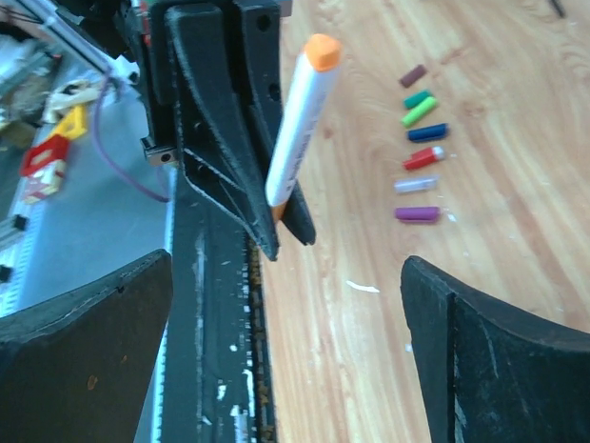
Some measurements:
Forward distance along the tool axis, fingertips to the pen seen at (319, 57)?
3.9 centimetres
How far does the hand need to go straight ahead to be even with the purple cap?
16.6 centimetres
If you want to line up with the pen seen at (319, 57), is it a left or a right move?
right
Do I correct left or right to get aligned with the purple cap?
right
